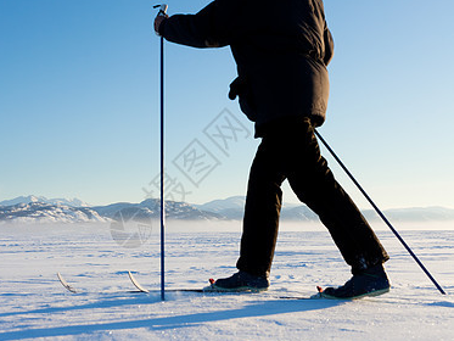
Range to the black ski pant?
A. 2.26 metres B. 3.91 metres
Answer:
A
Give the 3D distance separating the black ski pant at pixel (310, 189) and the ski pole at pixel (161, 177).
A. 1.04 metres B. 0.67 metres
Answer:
B
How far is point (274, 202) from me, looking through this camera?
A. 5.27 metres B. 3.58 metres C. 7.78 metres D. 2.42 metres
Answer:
D
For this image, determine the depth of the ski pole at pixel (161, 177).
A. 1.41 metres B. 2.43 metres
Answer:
B
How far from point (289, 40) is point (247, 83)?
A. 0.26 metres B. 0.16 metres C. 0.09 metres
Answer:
A
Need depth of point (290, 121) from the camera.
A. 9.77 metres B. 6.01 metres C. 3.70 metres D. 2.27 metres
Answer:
D
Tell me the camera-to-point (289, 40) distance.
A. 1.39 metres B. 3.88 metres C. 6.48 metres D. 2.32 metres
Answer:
D
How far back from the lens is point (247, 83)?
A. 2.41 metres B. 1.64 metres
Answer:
A
